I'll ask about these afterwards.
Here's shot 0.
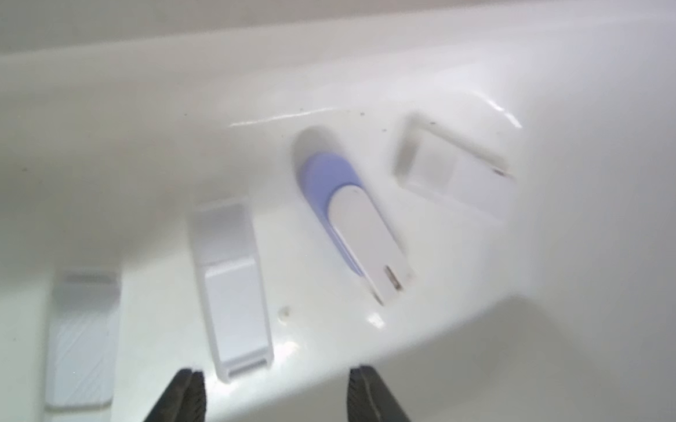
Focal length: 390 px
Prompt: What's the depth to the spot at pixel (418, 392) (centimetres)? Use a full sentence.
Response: Seen from the camera, the spot at pixel (418, 392) lies at a depth of 17.3 centimeters.

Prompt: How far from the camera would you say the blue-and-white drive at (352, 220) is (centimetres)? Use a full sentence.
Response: From where the picture was taken, the blue-and-white drive at (352, 220) is about 13.8 centimeters away.

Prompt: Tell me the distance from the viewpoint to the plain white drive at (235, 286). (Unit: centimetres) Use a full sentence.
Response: The camera sees the plain white drive at (235, 286) at a depth of 12.7 centimeters.

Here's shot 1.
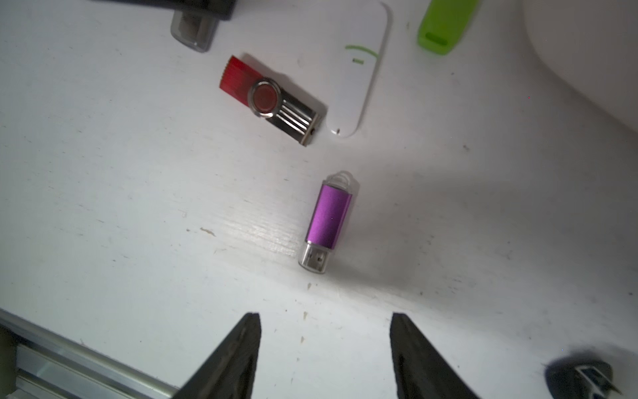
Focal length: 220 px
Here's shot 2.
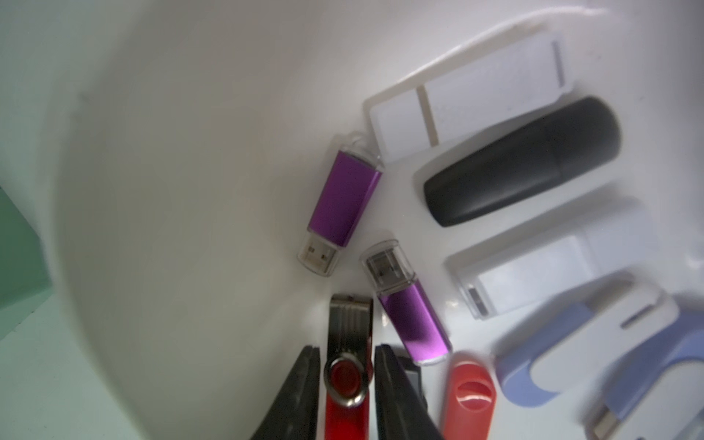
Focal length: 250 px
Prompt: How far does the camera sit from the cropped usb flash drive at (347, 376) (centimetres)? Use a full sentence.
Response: The depth of the cropped usb flash drive at (347, 376) is 8.7 centimeters.

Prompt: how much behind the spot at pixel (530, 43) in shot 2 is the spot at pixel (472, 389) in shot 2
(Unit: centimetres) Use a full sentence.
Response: How much farther the spot at pixel (472, 389) in shot 2 is than the spot at pixel (530, 43) in shot 2 from the camera: 3.1 centimeters.

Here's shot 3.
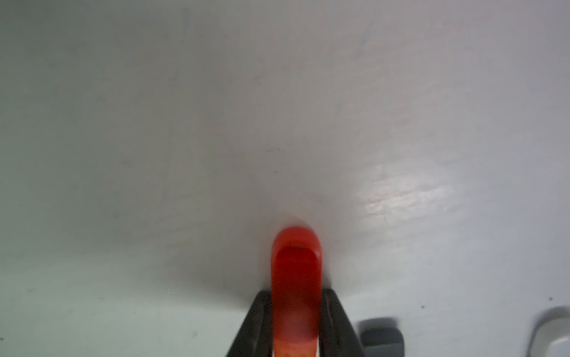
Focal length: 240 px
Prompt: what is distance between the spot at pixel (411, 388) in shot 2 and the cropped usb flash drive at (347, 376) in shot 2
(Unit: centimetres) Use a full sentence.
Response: Between the spot at pixel (411, 388) in shot 2 and the cropped usb flash drive at (347, 376) in shot 2, the distance is 2.6 centimeters.

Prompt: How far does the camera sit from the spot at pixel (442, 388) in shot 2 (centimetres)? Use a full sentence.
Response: The camera sees the spot at pixel (442, 388) in shot 2 at a depth of 11.2 centimeters.

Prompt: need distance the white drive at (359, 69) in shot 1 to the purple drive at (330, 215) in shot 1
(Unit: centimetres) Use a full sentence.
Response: The vector from the white drive at (359, 69) in shot 1 to the purple drive at (330, 215) in shot 1 has a length of 6.9 centimeters.

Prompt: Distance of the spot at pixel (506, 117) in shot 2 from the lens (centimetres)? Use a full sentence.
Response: As far as I can tell, the spot at pixel (506, 117) in shot 2 is 7.6 centimeters from the camera.

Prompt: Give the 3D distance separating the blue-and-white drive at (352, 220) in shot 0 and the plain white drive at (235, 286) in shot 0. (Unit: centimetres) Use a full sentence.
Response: distance from the blue-and-white drive at (352, 220) in shot 0 to the plain white drive at (235, 286) in shot 0 is roughly 4.4 centimeters

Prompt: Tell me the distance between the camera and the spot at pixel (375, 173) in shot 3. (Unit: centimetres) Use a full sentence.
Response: The estimated depth of the spot at pixel (375, 173) in shot 3 from the camera is 7.1 centimeters.

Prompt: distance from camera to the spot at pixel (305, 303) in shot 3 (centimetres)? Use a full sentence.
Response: The distance from the camera to the spot at pixel (305, 303) in shot 3 is 8.2 centimeters.

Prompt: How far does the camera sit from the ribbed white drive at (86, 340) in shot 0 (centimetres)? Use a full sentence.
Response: The depth of the ribbed white drive at (86, 340) in shot 0 is 11.2 centimeters.

